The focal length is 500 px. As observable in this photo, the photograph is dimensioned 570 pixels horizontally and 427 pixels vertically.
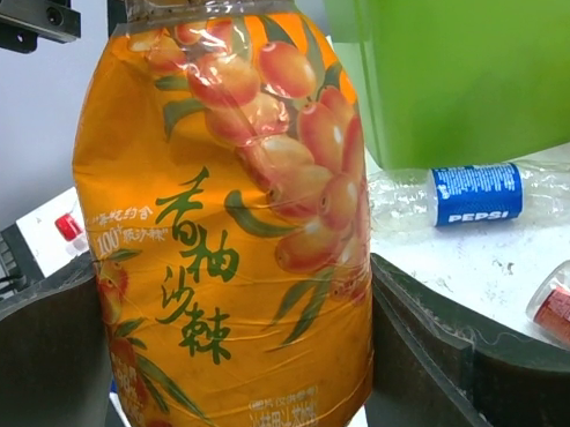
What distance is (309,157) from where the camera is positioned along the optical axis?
8.8 centimetres

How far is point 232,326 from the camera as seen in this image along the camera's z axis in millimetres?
89

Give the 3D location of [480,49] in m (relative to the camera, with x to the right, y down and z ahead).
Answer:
(0.181, -0.153, 0.474)

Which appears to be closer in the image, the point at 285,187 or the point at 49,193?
the point at 285,187

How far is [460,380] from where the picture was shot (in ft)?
0.138

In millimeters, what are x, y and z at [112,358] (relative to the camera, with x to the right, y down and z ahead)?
(-24, 21, 70)

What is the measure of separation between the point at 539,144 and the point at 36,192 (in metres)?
0.677

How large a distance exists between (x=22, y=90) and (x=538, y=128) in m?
0.641

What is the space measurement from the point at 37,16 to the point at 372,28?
359mm

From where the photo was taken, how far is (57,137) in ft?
2.339

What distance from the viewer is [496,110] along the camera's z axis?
528mm

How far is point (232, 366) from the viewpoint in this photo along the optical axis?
90 millimetres

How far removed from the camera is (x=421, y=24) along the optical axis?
444 mm

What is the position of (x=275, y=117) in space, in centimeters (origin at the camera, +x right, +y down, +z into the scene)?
(-0.2, -1.6, 8.5)

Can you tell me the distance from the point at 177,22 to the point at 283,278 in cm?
4.9

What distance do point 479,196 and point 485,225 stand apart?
0.046 m

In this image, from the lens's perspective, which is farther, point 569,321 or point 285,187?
point 569,321

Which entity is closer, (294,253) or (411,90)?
(294,253)

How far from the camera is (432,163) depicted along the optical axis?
22.28 inches

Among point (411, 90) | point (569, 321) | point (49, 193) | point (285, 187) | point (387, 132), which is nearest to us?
point (285, 187)

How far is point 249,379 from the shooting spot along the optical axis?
0.299 feet

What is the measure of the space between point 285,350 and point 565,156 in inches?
22.61

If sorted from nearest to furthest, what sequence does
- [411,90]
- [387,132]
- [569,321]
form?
[569,321] < [411,90] < [387,132]
